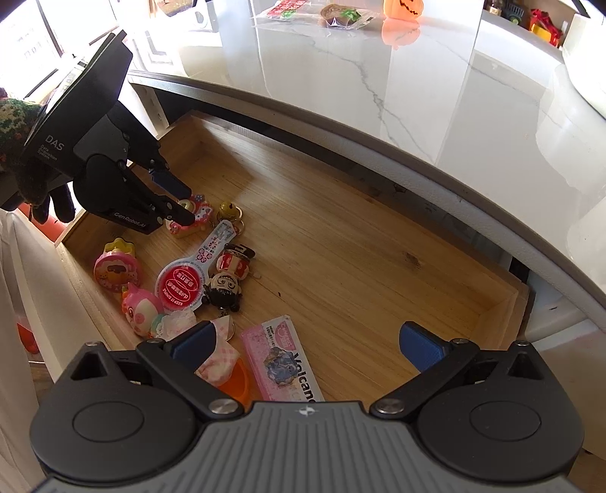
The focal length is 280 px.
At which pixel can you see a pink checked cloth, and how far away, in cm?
(219, 360), 19.3 cm

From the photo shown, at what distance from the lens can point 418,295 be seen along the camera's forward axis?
0.255 metres

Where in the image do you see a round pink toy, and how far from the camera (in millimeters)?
(116, 267), 252 millimeters

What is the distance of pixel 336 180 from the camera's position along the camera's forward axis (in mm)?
240

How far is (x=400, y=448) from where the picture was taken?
0.042 m

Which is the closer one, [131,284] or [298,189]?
[131,284]

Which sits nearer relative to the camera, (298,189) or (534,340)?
(534,340)

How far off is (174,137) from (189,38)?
0.414 ft

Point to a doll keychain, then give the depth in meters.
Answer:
(227, 277), 0.252 meters

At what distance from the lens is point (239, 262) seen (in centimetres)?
26.2

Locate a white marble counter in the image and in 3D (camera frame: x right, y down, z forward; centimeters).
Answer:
(416,94), at (6.4, -9.5, 13.7)

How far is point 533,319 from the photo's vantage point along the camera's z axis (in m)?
0.169

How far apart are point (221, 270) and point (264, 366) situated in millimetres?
97

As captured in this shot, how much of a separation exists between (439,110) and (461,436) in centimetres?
15.4

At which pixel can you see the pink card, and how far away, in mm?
(280,360), 219 mm

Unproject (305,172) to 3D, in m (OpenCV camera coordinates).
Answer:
(-0.002, -0.079, 0.257)

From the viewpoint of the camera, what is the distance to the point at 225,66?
0.167 meters

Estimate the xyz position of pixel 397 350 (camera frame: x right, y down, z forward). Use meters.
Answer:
(0.080, 0.083, 0.236)

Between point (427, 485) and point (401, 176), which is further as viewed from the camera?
point (401, 176)

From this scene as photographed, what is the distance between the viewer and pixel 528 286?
185 mm

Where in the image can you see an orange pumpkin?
(401, 7)

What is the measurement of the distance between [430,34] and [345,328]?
0.982ft

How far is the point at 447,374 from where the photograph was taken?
67mm
